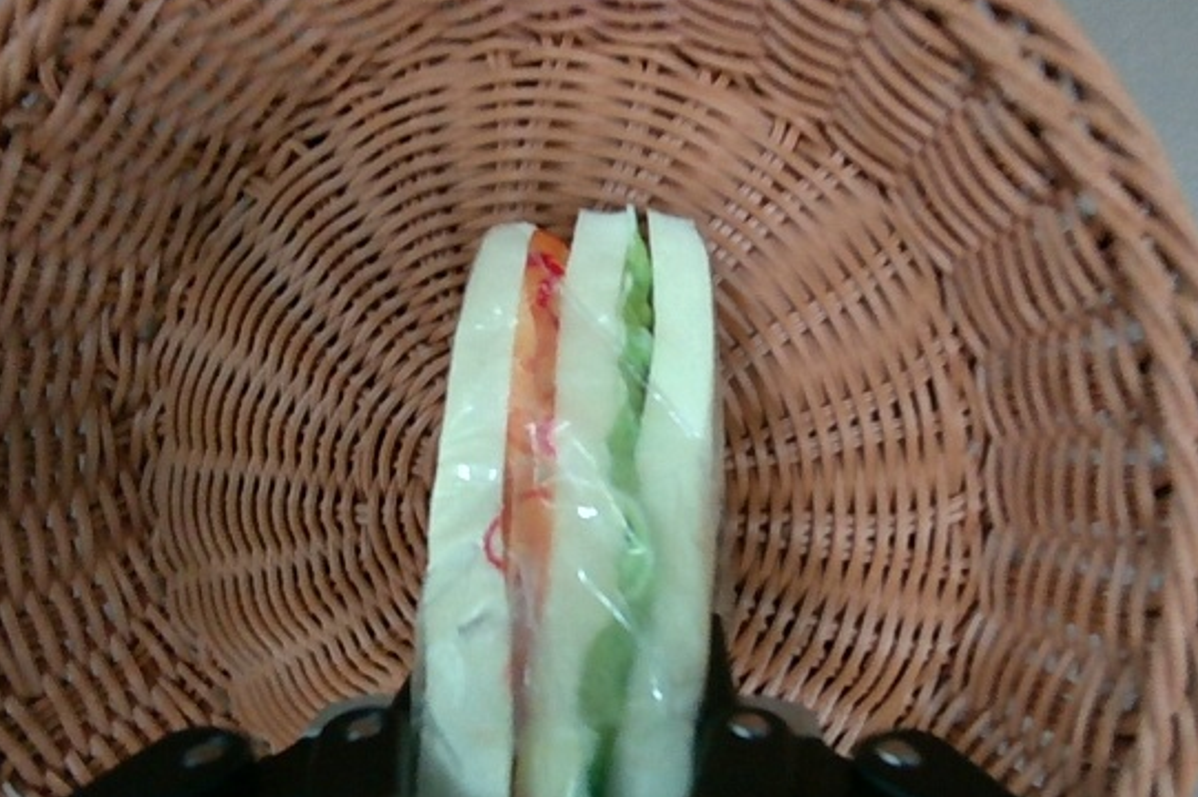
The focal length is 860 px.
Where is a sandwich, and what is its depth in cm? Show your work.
Pixel: (572, 521)
Opposite edges: (428, 541), (713, 562)
Span in the image = sqrt((713 - 428)^2 + (562 - 541)^2) = 286 px
Actual span: about 4.4 cm
Distance from the camera = focal length * actual span / span in the image = 860 * 4.4 / 286 = 13.2 cm
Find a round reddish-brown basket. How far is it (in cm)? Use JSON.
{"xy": [242, 122], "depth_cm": 21.1}
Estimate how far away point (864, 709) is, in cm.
20.6
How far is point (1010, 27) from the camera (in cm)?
15.0
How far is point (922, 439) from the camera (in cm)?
19.7
